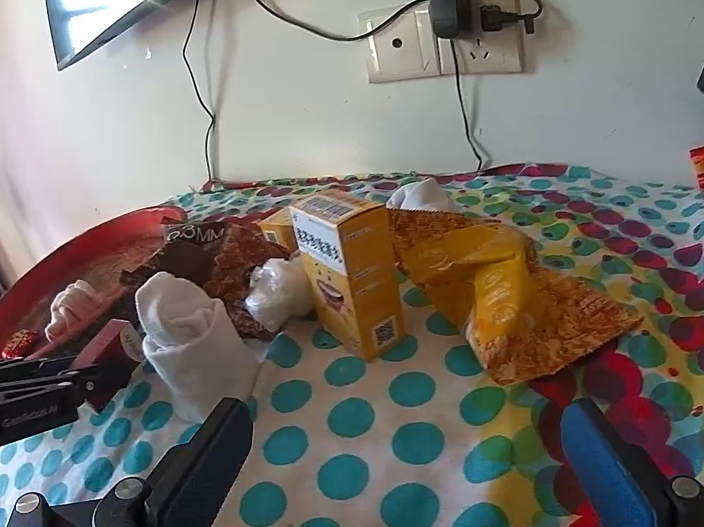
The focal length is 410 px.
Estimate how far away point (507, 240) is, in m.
0.211
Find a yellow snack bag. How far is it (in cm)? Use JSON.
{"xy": [501, 295], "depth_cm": 18.5}
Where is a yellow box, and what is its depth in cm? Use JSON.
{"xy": [352, 277], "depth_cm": 19.9}
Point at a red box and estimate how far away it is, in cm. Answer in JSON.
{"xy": [108, 347], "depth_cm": 20.5}
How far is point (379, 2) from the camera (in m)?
0.363
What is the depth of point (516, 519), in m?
0.136
